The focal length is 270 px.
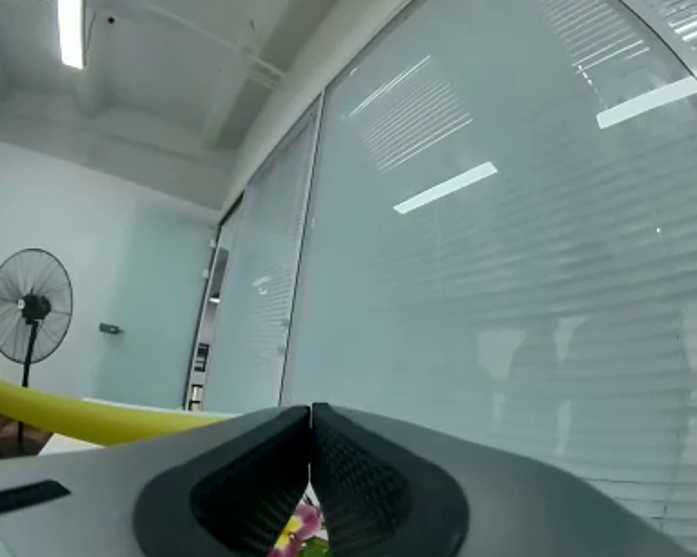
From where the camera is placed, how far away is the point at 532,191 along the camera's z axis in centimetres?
40.8

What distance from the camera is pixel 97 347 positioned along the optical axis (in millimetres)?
1796

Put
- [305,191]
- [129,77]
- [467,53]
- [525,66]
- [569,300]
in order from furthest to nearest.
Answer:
[129,77]
[305,191]
[467,53]
[525,66]
[569,300]

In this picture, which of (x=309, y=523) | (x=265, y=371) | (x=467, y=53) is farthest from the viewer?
(x=265, y=371)

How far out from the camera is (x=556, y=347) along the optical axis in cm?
33.8

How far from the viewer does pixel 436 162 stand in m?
0.592

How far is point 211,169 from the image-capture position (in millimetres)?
2809

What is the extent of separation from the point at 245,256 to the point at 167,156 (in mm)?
2022

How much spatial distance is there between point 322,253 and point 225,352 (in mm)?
939

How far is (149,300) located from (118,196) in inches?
43.14

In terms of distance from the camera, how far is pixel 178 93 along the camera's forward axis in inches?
86.06

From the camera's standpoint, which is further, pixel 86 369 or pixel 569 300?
pixel 86 369

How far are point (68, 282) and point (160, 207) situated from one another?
115.3cm

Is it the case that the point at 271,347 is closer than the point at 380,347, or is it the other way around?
the point at 380,347

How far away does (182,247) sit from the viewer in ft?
8.034

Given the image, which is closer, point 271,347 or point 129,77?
point 271,347

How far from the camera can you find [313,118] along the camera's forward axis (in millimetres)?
1359

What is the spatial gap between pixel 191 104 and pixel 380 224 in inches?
116.96

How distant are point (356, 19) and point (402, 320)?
5.302 feet

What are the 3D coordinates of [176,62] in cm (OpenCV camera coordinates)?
(-154.5, -203.8, 184.9)

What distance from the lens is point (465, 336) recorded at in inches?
17.79

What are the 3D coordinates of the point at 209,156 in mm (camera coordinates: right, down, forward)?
(-1615, -1449, 2818)

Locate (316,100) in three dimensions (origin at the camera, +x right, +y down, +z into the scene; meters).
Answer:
(-0.151, -0.956, 1.309)
